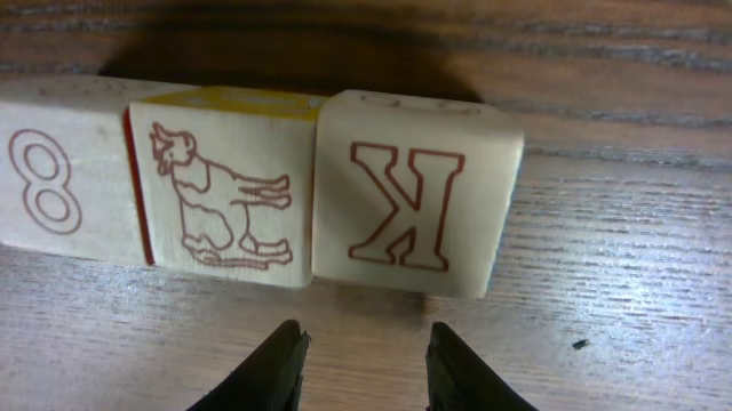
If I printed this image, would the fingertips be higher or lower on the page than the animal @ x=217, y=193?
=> lower
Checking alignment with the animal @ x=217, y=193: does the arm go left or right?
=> left
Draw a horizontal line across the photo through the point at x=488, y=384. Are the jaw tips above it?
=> yes
